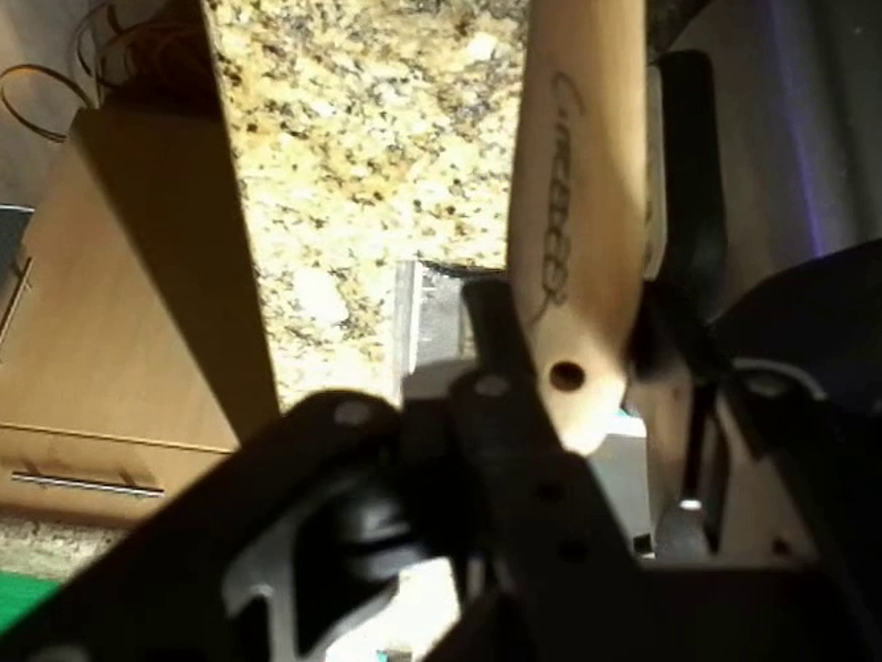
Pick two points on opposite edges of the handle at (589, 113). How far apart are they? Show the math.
Physical span ~ 2.1 cm
Edges: (519, 110), (645, 116)
Apparent span = sqrt((645 - 519)**2 + (116 - 110)**2) = 126 px
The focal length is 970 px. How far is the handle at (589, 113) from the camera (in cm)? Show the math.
Distance = focal length * physical span / apparent span = 970 * 2.1 / 126 = 16.2 cm
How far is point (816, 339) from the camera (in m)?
0.242
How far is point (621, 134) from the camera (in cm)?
16.4
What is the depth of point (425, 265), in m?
0.612
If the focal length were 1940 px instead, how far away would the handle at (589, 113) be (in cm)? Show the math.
Distance = focal length * physical span / apparent span = 1940 * 2.1 / 126 = 32.3 cm
